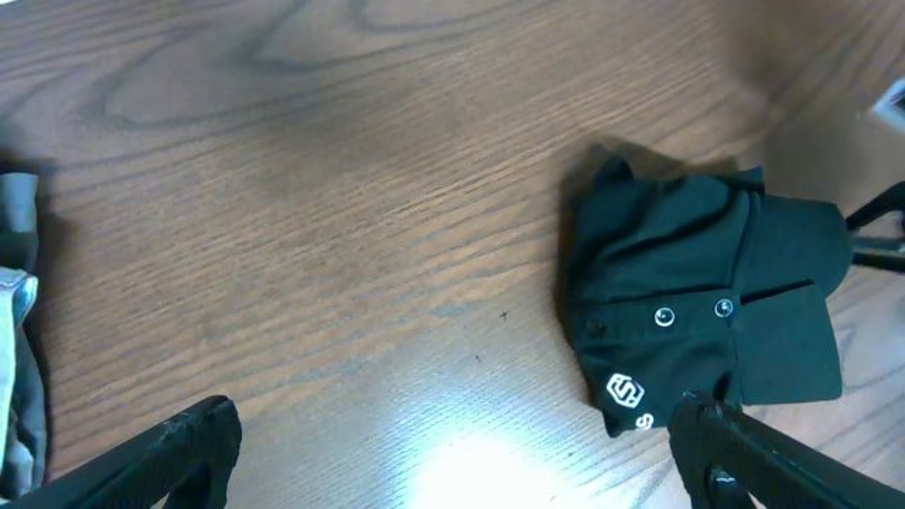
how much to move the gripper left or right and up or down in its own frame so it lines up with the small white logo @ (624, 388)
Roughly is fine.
Right by 12 cm; down by 15 cm

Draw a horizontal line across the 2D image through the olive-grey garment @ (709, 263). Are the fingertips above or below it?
Below

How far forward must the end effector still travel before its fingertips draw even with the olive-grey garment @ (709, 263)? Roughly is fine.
Roughly 22 cm

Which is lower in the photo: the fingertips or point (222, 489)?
Point (222, 489)

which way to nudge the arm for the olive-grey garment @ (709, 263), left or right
Right

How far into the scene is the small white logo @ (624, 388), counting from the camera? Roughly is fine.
Roughly 32 cm

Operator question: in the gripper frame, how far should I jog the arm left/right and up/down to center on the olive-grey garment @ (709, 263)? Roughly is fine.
Right by 18 cm; down by 8 cm

